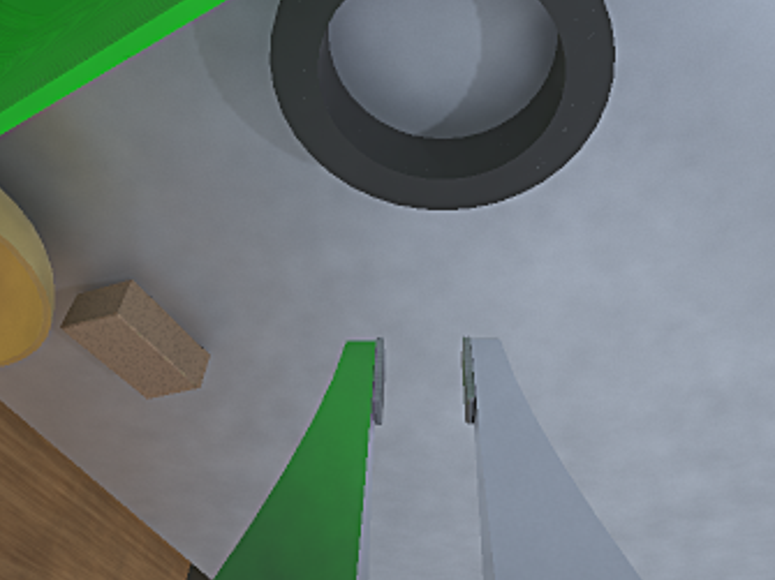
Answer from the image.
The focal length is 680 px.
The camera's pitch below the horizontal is 41 deg.
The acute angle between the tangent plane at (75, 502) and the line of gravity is 0 deg.
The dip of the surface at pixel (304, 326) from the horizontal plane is 0 deg.
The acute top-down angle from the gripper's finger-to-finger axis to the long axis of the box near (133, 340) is 69 deg.
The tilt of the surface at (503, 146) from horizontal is 90 deg.
